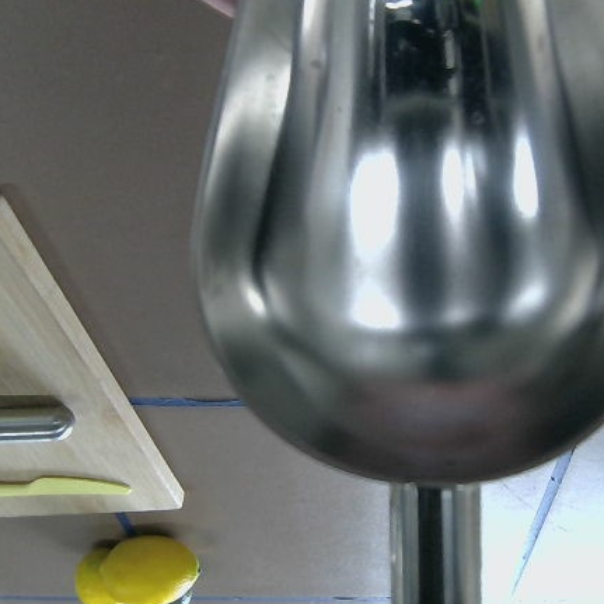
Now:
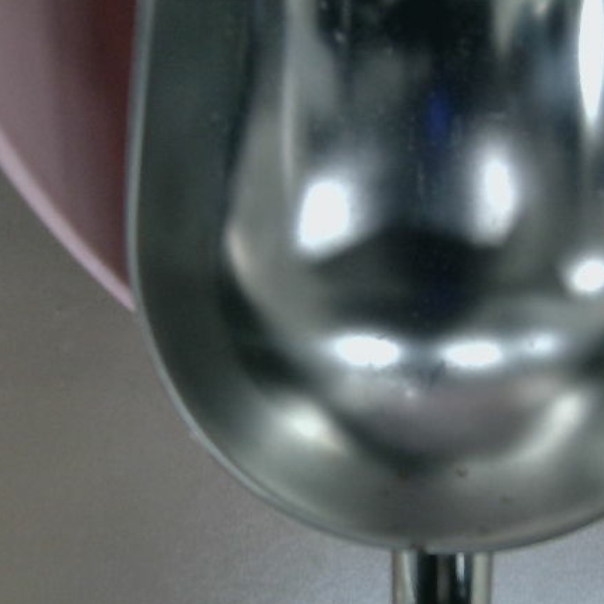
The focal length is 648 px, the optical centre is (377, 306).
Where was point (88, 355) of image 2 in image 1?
[183, 88]
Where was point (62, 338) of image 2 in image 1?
[163, 76]
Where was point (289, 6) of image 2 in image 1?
out of view
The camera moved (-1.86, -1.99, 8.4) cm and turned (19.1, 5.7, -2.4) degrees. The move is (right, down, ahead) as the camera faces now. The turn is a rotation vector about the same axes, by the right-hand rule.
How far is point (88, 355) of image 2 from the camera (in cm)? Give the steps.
Same point in image 1: (183, 88)
Lens distortion: small
Corrected for the turn = (183, 88) rotated by (-19.1, -5.7, 2.4) degrees = (128, 299)
Shift in y = 299 - 355 = -56 px
Pixels from centre = 299 - 306 = -7 px
Depth = (focal length · move down - pixels from centre · move ahead) / shift = (648 · (-1.99) - (-7) · 8.4) / (-56) = (-1289.52 - (-58.8)) / (-56) = -1230.72 / (-56) = 22.0 cm
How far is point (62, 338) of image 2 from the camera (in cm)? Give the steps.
Same point in image 1: (163, 76)
Lens distortion: small
Corrected for the turn = (163, 76) rotated by (-19.1, -5.7, 2.4) degrees = (109, 287)
Shift in y = 287 - 338 = -51 px
Pixels from centre = 287 - 306 = -19 px
Depth = (focal length · move down - pixels from centre · move ahead) / shift = (648 · (-1.99) - (-19) · 8.4) / (-51) = (-1289.52 - (-159.6)) / (-51) = -1129.92 / (-51) = 22.2 cm
